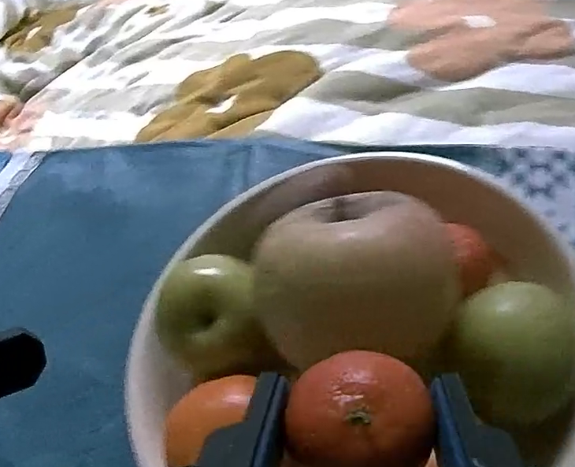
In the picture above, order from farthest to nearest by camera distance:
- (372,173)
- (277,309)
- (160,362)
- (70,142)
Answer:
(70,142) > (372,173) > (160,362) > (277,309)

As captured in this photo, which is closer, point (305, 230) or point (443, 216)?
point (305, 230)

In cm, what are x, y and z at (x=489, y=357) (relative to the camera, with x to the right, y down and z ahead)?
(6.5, 4.1, 14.4)

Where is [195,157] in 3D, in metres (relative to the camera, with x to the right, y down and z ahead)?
(-0.066, -0.055, 0.340)

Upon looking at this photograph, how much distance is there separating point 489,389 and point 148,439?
13.7 cm

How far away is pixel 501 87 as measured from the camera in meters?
0.57

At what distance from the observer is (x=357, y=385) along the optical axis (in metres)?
0.10

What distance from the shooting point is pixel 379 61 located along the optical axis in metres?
0.66

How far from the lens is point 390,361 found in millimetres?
111

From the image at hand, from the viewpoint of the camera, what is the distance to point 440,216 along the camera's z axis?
225mm

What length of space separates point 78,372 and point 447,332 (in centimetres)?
21.2

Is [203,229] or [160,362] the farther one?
[203,229]

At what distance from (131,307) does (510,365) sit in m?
0.21

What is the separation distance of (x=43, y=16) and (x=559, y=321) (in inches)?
59.72

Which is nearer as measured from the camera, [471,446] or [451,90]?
[471,446]

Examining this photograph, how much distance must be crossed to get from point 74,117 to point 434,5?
699 mm

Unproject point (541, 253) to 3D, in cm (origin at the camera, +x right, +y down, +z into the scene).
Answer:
(10.7, 0.8, 18.5)

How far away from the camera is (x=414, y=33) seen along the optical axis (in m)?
0.67

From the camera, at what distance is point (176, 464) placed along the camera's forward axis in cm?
15.8

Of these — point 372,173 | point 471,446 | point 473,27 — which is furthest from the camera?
point 473,27

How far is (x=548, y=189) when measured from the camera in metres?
0.23

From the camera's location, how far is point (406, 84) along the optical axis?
2.041ft

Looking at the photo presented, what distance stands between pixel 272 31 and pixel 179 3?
35.7 centimetres
